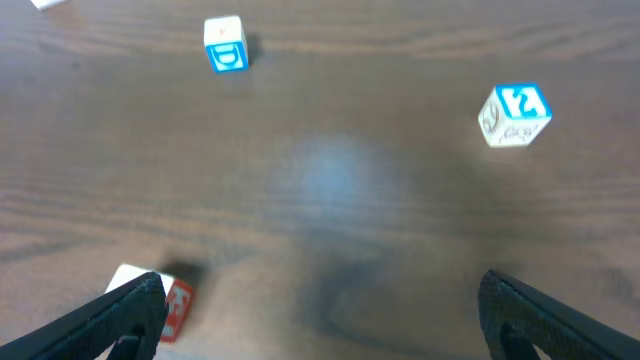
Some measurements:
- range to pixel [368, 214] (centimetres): 20.8
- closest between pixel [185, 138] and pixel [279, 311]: pixel [279, 311]
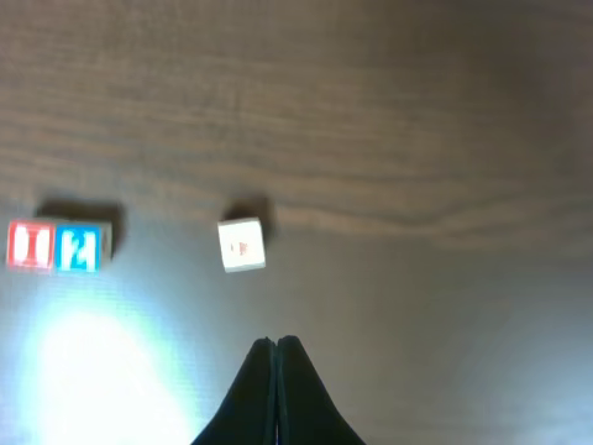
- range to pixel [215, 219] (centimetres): 30.9
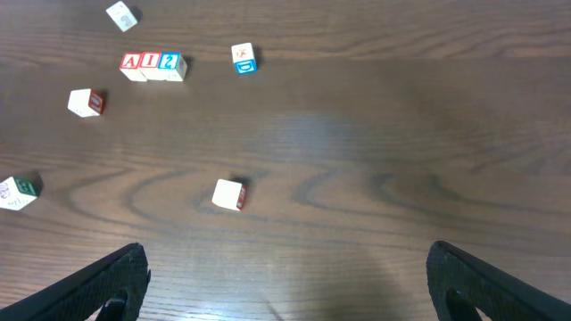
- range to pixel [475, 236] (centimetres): 34.1
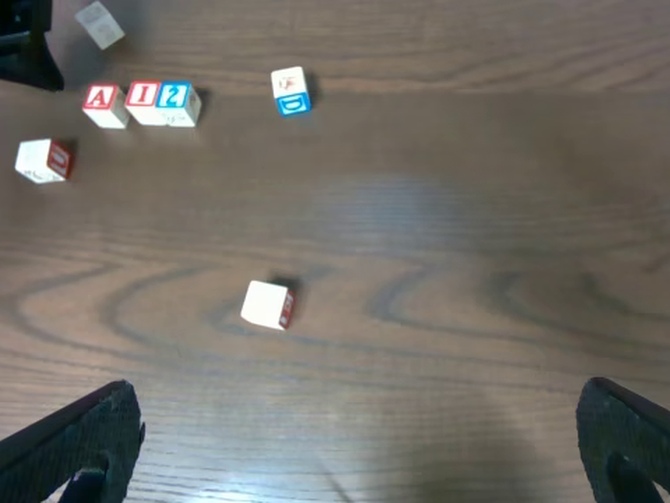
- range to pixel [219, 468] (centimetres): 34.8
